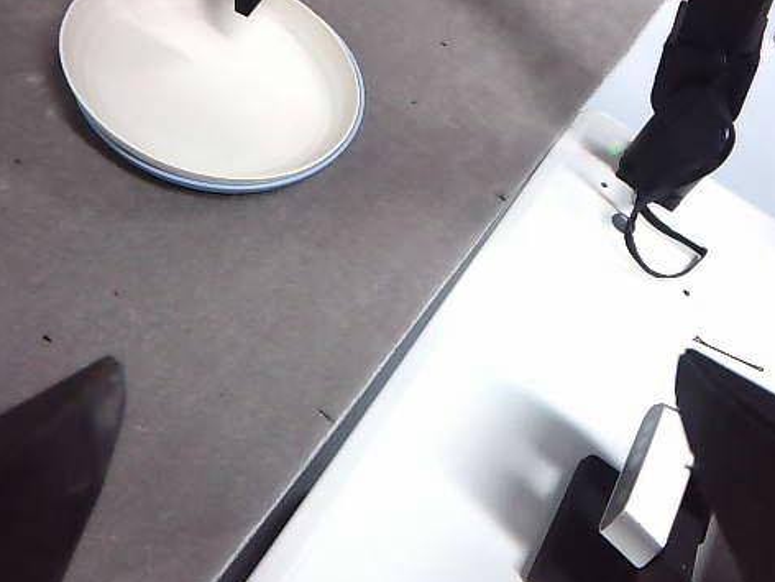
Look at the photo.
In the photo, the white plate near (217, 99) is found to the left of the gripper.
